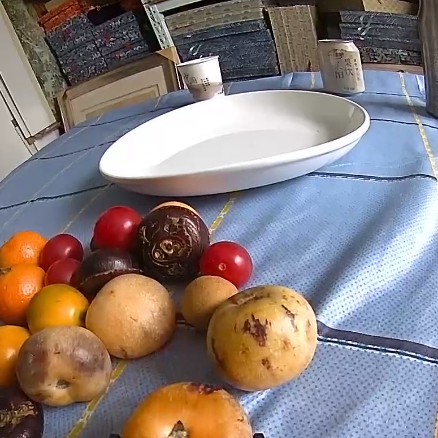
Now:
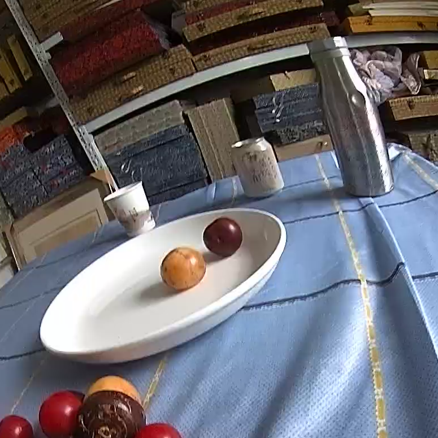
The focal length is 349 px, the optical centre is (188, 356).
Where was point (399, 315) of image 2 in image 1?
out of view
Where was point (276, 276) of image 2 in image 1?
[354, 155]
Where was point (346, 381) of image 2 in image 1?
[417, 254]
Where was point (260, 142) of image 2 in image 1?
[348, 43]
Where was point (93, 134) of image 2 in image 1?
[164, 14]
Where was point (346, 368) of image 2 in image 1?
[419, 243]
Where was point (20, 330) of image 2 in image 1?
[70, 174]
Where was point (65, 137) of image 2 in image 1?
[134, 13]
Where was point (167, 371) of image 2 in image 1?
[233, 211]
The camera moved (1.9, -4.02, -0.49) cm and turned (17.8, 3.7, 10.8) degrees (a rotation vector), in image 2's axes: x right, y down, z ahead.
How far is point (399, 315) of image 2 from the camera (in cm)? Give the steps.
Same point in image 1: out of view, so can't triangulate
Depth ~ 19.4 cm
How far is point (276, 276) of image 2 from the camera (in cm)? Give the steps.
Same point in image 1: (354, 155)
Lens distortion: too large to triangulate
Depth ~ 29.5 cm
